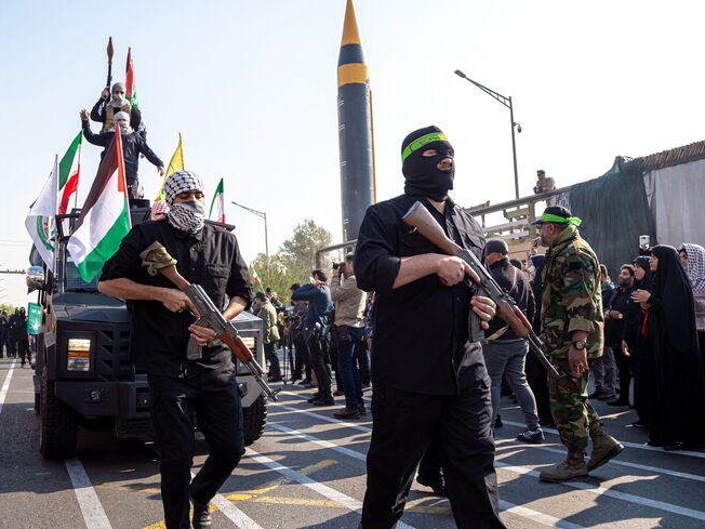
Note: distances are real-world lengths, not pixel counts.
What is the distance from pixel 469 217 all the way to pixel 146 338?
1828 mm

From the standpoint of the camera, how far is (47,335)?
628 cm

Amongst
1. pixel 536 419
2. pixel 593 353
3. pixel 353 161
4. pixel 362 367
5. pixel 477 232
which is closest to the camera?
pixel 477 232

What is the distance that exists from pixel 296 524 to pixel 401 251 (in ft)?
7.11

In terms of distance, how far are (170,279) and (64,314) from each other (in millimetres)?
2577

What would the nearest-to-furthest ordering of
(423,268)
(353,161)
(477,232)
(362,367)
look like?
(423,268), (477,232), (362,367), (353,161)

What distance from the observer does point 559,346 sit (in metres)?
5.15

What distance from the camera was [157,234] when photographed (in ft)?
11.9

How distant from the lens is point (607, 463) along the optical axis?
5901 millimetres

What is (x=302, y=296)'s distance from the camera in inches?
406

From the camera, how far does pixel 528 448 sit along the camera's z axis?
650 cm

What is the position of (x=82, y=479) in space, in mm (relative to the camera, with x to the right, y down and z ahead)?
(-2230, 1779, 5239)

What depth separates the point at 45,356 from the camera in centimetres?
608

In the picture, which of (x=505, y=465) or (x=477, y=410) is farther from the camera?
(x=505, y=465)

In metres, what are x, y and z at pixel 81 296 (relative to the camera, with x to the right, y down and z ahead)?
(-2.69, 0.32, 6.28)

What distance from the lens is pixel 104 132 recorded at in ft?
30.8

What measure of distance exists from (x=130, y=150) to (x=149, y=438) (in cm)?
519

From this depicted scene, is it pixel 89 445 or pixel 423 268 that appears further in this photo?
pixel 89 445

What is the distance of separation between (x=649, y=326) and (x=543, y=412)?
1.92 metres

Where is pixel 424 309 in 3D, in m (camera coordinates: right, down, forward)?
(0.30, 0.19, 2.75)

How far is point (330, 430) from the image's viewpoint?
305 inches

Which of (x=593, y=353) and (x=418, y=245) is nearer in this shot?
(x=418, y=245)

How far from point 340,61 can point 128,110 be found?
56.5 feet
